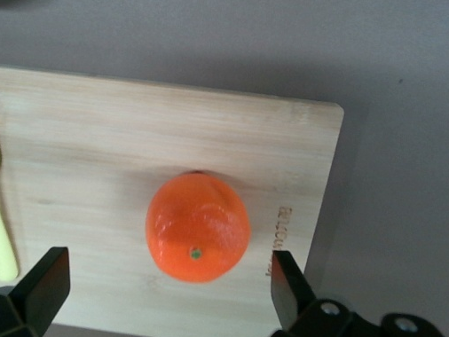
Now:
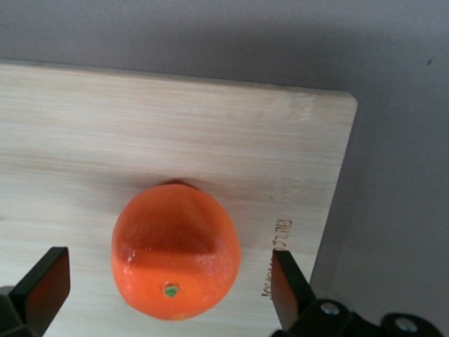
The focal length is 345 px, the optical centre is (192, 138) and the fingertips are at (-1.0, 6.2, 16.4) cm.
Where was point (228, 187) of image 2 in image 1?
[240, 178]
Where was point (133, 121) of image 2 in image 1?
[166, 122]
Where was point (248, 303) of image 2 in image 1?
[253, 282]
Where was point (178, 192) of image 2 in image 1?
[201, 179]
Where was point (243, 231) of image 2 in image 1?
[251, 216]
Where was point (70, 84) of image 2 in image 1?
[117, 91]
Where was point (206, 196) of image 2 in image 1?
[222, 183]
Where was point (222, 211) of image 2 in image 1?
[235, 195]
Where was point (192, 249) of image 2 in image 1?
[212, 221]
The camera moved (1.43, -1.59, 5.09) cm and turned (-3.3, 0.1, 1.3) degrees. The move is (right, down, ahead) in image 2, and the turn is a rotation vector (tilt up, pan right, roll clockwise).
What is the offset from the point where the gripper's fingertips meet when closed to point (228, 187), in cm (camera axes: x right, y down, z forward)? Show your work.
Same point in image 1: (240, 178)
Lens distortion: small
Corrected for the turn = (240, 178) rotated by (3.3, -0.1, -1.3) degrees = (240, 157)
Parallax in y = 157 - 187 = -30 px
Pixels from centre = 157 - 138 = 19 px
Depth = (focal length * move down - pixels from centre * move ahead) / parallax = (345 * (-1.59) - 19 * 5.09) / (-30) = (-548.55 - 96.71) / (-30) = -645.26 / (-30) = 21.5 cm
Right of the camera = (x - centre x) * depth / focal length = (228 - 192) * 21.5 / 345 = 2.2 cm
Down from the camera = (y - centre y) * depth / focal length = (187 - 138) * 21.5 / 345 = 3.1 cm
From the fingertips = (right, down, depth) - fingertips = (2.2, 3.1, 21.5) - (-1.0, 6.2, 16.4) = (3.2, -3.1, 5.1) cm
Between the fingers? no
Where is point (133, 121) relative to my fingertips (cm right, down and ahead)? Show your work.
Same point in image 1: (166, 122)
Lens distortion: small
Corrected for the turn = (166, 122) rotated by (3.3, -0.1, -1.3) degrees = (165, 103)
Parallax in x = 165 - 133 = 32 px
Pixels from centre = 165 - 192 = -27 px
Depth = (focal length * move right - pixels from centre * move ahead) / parallax = (345 * 1.43 - (-27) * 5.09) / 32 = (493.35 - (-137.43)) / 32 = 630.78 / 32 = 19.7 cm
Right of the camera = (x - centre x) * depth / focal length = (133 - 192) * 19.7 / 345 = -3.4 cm
Down from the camera = (y - centre y) * depth / focal length = (121 - 138) * 19.7 / 345 = -1.0 cm
From the fingertips = (right, down, depth) - fingertips = (-3.4, -1.0, 19.7) - (-1.0, 6.2, 16.4) = (-2.4, -7.2, 3.3) cm
Between the fingers? no
